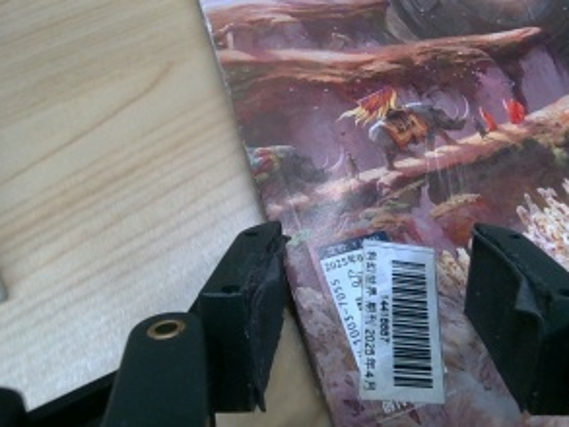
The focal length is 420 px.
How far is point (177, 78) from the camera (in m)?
0.140
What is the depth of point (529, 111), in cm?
14.1
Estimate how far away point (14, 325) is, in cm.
9.7
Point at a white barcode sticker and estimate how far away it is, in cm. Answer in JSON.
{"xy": [391, 321], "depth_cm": 9.3}
